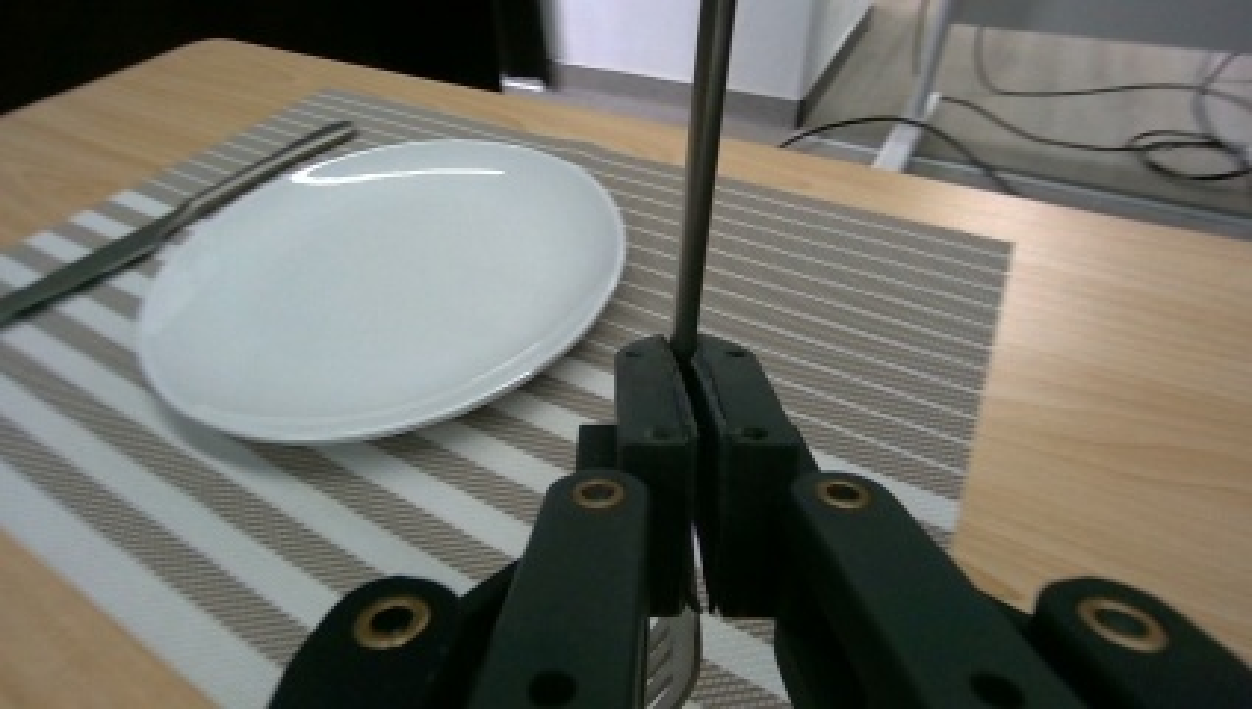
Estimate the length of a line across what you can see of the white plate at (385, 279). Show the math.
Physical span ≈ 19.6 cm
Edge pixels: (142, 371), (618, 212)
Span in pixels = √((618 - 142)² + (371 - 212)²) = 502 px
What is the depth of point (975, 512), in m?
0.20
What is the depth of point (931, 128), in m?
1.53
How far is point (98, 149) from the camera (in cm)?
40.6
